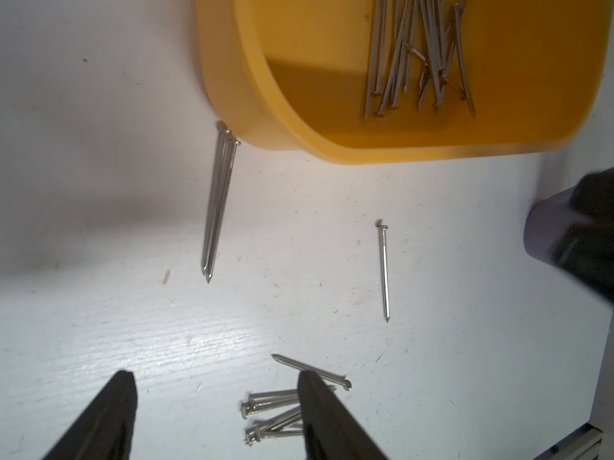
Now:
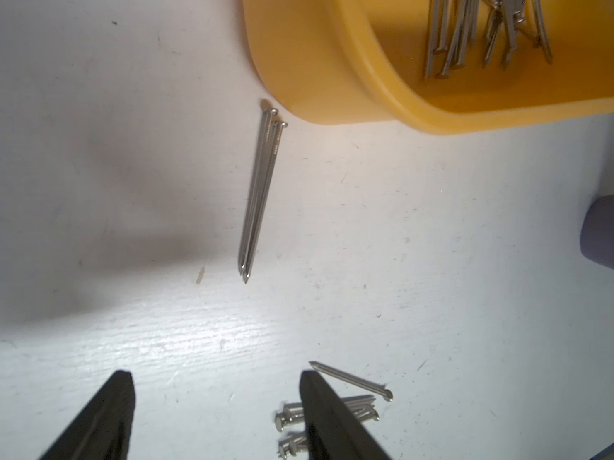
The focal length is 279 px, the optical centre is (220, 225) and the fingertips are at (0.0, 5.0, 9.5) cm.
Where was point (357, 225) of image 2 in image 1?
[311, 229]
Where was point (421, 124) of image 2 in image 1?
[330, 158]
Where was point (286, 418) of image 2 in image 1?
[250, 407]
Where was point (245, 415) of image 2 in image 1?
[212, 405]
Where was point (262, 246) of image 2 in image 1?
[223, 250]
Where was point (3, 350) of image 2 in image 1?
out of view
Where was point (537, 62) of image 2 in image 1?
[463, 111]
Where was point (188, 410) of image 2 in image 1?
[158, 401]
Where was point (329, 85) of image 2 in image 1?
[260, 122]
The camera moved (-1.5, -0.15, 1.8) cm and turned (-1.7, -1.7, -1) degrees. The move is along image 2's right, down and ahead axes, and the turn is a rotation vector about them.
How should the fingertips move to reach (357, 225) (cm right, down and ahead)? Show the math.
In image 1: (311, 229)
Lens distortion: small
Without the rotation = (311, 229) rotated by (1.7, 1.7, 1) degrees = (320, 222)
Shift in x = 320 - 357 = -37 px
Pixels from centre = 320 - 220 = 100 px
Depth = (focal length · move right - pixels from centre · move ahead) / shift = (279 · (-1.5) - 100 · 1.8) / (-37) = (-418.5 - 180) / (-37) = -598.5 / (-37) = 16.2 cm
Right of the camera = (x - centre x) · depth / focal length = (357 - 220) · 16.2 / 279 = 8.0 cm
Down from the camera = (y - centre y) · depth / focal length = (225 - 225) · 16.2 / 279 = 0.0 cm
From the fingertips = (right, down, depth) - fingertips = (8.0, 0.0, 16.2) - (0.0, 5.0, 9.5) = (8.0, -5.0, 6.7) cm
Between the fingers? no
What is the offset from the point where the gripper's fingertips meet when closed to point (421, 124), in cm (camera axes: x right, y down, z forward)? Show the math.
In image 1: (330, 158)
Lens distortion: small
Without the rotation = (330, 158) rotated by (1.7, 1.7, 1) degrees = (342, 150)
Shift in x = 342 - 421 = -79 px
Pixels from centre = 342 - 220 = 122 px
Depth = (focal length · move right - pixels from centre · move ahead) / shift = (279 · (-1.5) - 122 · 1.8) / (-79) = (-418.5 - 219.6) / (-79) = -638.1 / (-79) = 8.1 cm
Right of the camera = (x - centre x) · depth / focal length = (421 - 220) · 8.1 / 279 = 5.8 cm
Down from the camera = (y - centre y) · depth / focal length = (124 - 225) · 8.1 / 279 = -2.9 cm
From the fingertips = (right, down, depth) - fingertips = (5.8, -2.9, 8.1) - (0.0, 5.0, 9.5) = (5.8, -7.9, -1.4) cm
Between the fingers? no
